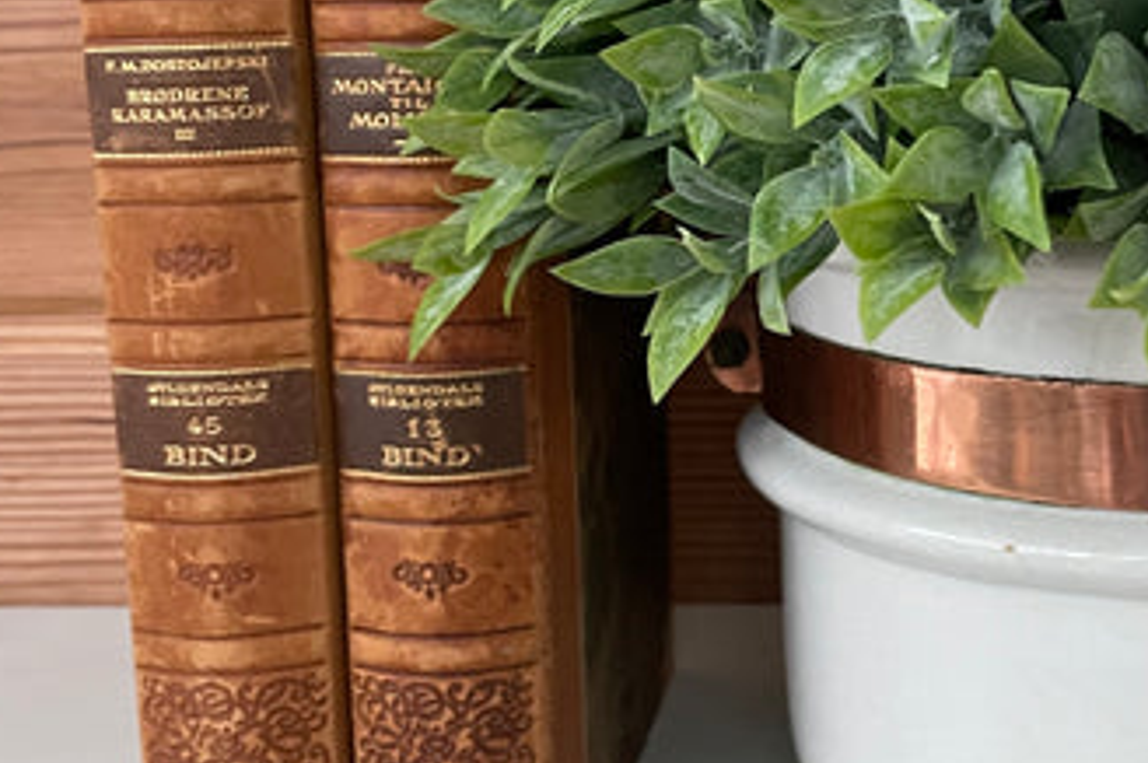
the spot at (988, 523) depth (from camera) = 13.8 inches
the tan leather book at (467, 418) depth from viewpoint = 14.9 inches
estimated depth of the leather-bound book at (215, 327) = 14.8 inches
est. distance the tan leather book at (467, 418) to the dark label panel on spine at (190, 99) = 2.6 inches
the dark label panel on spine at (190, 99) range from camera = 14.6 inches
